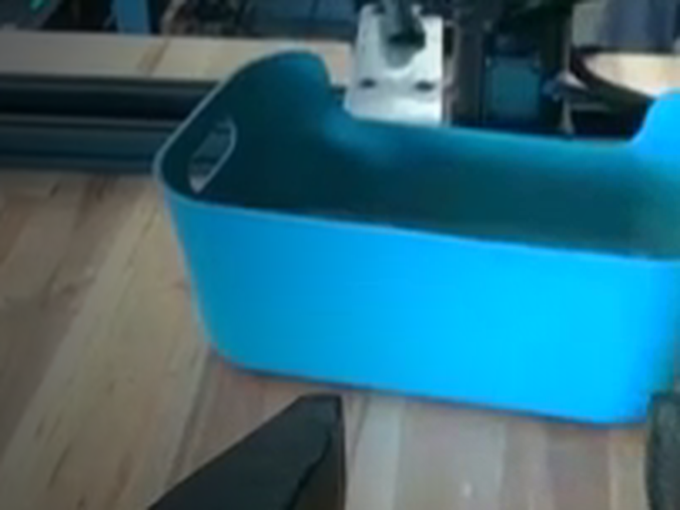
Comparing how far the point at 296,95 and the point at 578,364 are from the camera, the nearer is the point at 578,364.
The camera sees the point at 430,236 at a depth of 0.34 meters.
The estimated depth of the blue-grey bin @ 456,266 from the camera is 0.35 meters.
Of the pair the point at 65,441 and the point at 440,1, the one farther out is the point at 440,1.
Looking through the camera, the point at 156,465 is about 0.37 meters away.
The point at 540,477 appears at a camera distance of 0.36 meters.
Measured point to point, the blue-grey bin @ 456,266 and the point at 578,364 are 0.05 meters apart.
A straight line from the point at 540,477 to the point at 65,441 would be 0.16 meters long.
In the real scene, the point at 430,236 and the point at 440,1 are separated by 0.21 meters, point to point.
